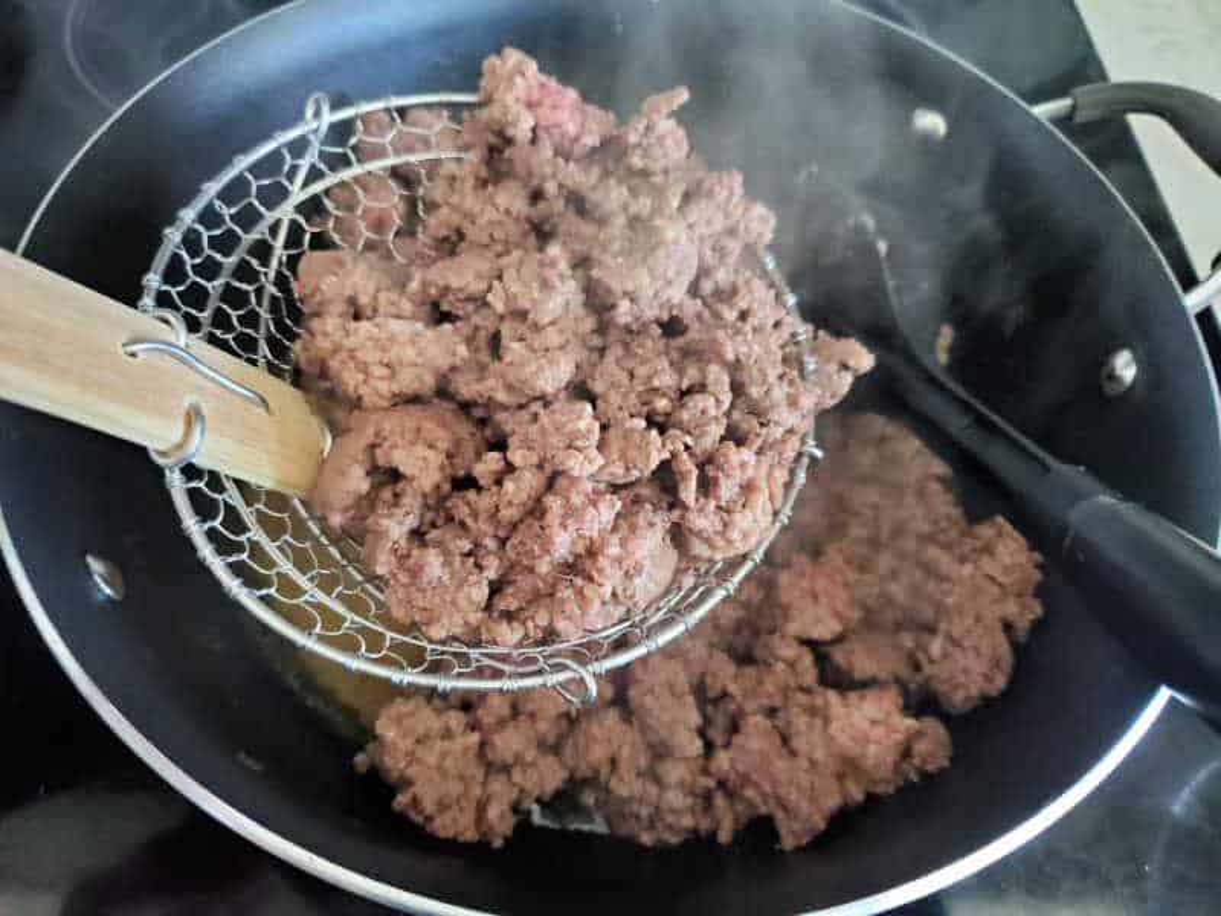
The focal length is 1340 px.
<question>is the strainer metal rim located at (x=538, y=651) thinner than 7 cm across
Return a boolean.</question>
<answer>False</answer>
<question>How wide is the spider strainer basket, so I know how far to open the claw? Round it.</question>
<answer>15 cm</answer>
<question>Any idea how far the spider strainer basket located at (x=264, y=327) is from the strainer metal rim located at (x=538, y=651)? Round it.</question>
<answer>11 cm</answer>
<question>what depth is the spider strainer basket at
Round it.</question>
<answer>33 cm</answer>
